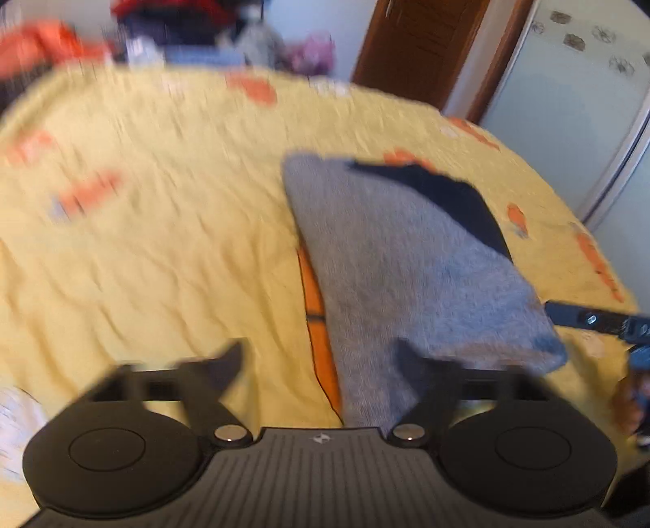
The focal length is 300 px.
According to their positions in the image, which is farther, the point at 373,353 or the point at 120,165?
the point at 120,165

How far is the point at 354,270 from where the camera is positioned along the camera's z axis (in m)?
0.219

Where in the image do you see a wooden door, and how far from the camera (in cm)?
(423, 45), 179.2 cm

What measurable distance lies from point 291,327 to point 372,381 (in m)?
0.067

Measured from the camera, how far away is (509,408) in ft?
0.197

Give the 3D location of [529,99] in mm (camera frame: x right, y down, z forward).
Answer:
(921, -747, 943)

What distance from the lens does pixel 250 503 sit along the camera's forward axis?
0.129 feet

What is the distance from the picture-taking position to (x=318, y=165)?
298 mm

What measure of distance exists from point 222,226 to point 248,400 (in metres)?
0.146

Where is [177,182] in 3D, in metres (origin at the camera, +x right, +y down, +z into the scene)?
(-0.140, -0.085, 0.267)

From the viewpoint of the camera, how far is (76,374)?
0.132 metres

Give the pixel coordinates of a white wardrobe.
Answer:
(569, 102)

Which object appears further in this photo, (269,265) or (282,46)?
(282,46)

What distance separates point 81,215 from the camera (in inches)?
8.11

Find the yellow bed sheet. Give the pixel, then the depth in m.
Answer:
[163, 244], 0.216 m

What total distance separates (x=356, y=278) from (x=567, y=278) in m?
0.387

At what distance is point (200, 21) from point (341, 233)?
1.537 meters

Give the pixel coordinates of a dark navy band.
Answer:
[451, 195]

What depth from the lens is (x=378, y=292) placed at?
0.210 meters

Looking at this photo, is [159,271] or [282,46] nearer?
[159,271]

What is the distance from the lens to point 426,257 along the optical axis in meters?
0.232

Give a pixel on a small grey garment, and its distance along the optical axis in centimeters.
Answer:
(398,260), 22.7 centimeters
